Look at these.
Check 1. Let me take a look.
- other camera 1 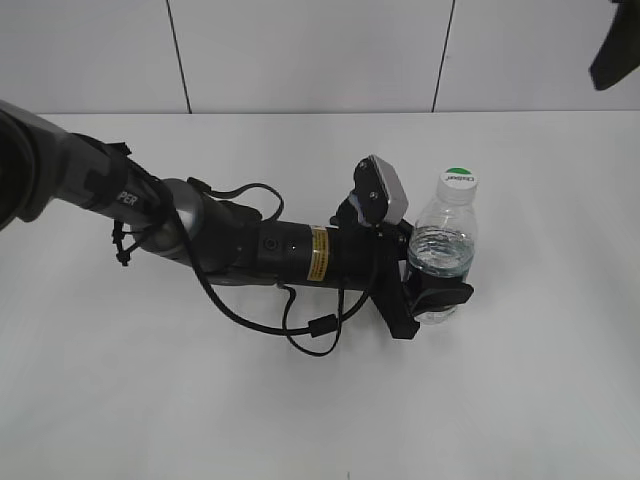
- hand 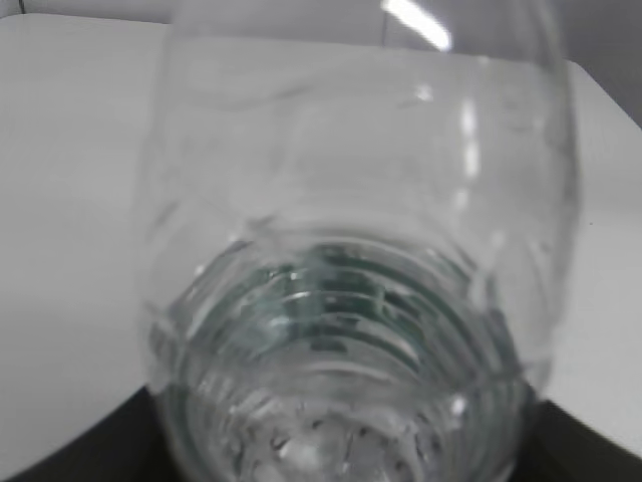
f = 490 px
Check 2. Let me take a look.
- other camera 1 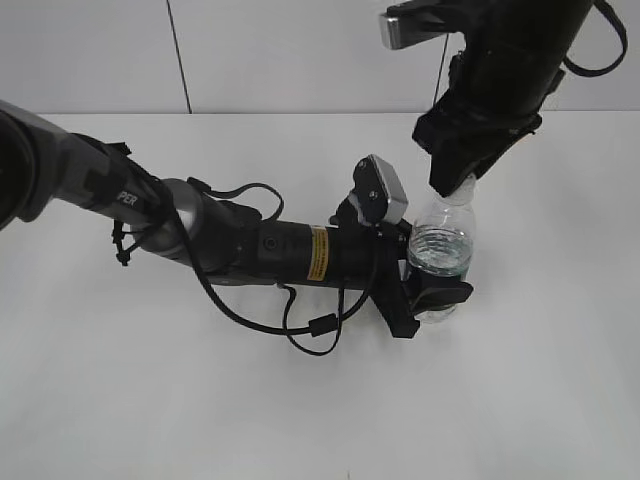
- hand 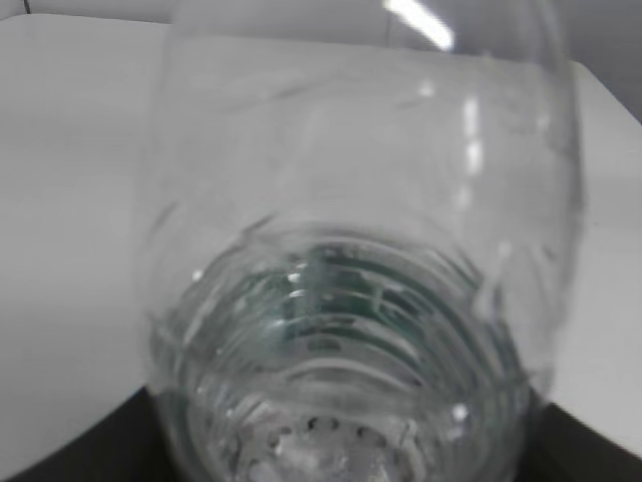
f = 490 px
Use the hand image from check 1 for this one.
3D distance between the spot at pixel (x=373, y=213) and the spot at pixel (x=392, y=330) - 107 millimeters
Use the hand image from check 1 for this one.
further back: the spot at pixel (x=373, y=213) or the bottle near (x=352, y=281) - The spot at pixel (x=373, y=213)
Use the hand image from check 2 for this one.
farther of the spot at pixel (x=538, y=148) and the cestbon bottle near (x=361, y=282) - The spot at pixel (x=538, y=148)
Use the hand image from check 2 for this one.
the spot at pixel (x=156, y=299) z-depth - 220 millimeters
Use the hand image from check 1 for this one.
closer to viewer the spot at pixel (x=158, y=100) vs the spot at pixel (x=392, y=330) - The spot at pixel (x=392, y=330)
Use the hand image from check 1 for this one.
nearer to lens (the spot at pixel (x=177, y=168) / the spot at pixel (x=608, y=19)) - The spot at pixel (x=177, y=168)
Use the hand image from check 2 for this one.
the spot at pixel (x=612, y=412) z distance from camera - 177 millimeters
